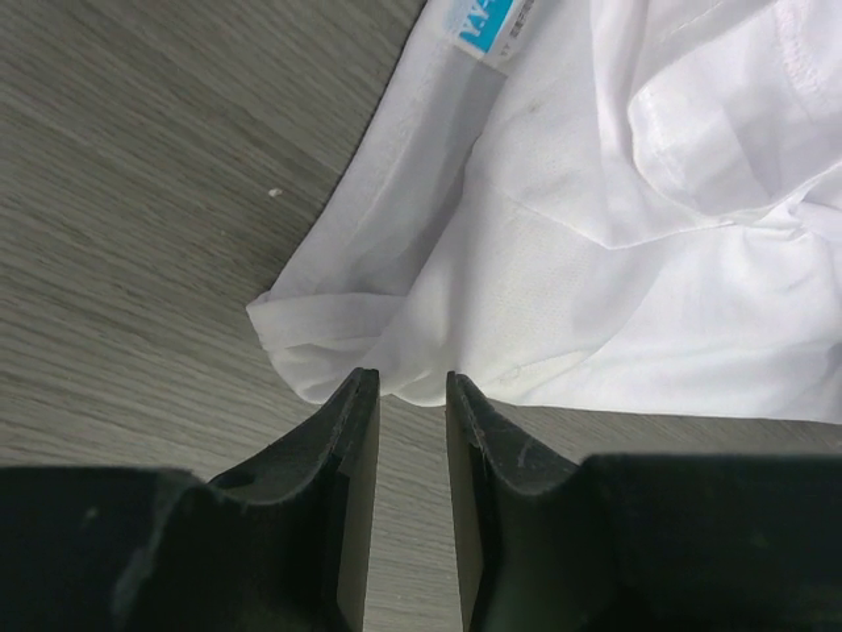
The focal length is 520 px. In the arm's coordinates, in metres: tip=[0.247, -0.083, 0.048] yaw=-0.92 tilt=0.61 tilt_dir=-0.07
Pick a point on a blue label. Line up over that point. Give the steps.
Blue label: at (482, 20)
Going straight down, the gripper lands at: (383, 349)
Error right in the picture ~ 0.036 m
Error up in the picture ~ 0.096 m
Picture right, in the arm's axes = (cos(yaw), sin(yaw)) = (cos(-0.92), sin(-0.92)) = (0.606, -0.796)
Picture up, in the arm's axes = (-sin(yaw), cos(yaw)) = (0.796, 0.606)
Move = error right * picture right + error up * picture up = 0.036 * (0.606, -0.796) + 0.096 * (0.796, 0.606) = (0.098, 0.030) m
New position = tip + move = (0.247, -0.083) + (0.098, 0.030) = (0.345, -0.053) m
Length of the move = sqrt(0.098**2 + 0.030**2) = 0.102 m
Lined up before the move (within 0.02 m)? 0.102 >= 0.02, so no
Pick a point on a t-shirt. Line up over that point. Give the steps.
T-shirt: at (633, 237)
Going straight down, the gripper lands at: (383, 349)
Error right in the picture ~ 0.101 m
Error up in the picture ~ 0.026 m
Picture right, in the arm's axes = (cos(yaw), sin(yaw)) = (cos(-0.92), sin(-0.92)) = (0.606, -0.796)
Picture up, in the arm's axes = (-sin(yaw), cos(yaw)) = (0.796, 0.606)
Move = error right * picture right + error up * picture up = 0.101 * (0.606, -0.796) + 0.026 * (0.796, 0.606) = (0.082, -0.065) m
New position = tip + move = (0.247, -0.083) + (0.082, -0.065) = (0.329, -0.148) m
Length of the move = sqrt(0.082**2 + (-0.065)**2) = 0.105 m
Lined up before the move (within 0.02 m)? 0.105 >= 0.02, so no
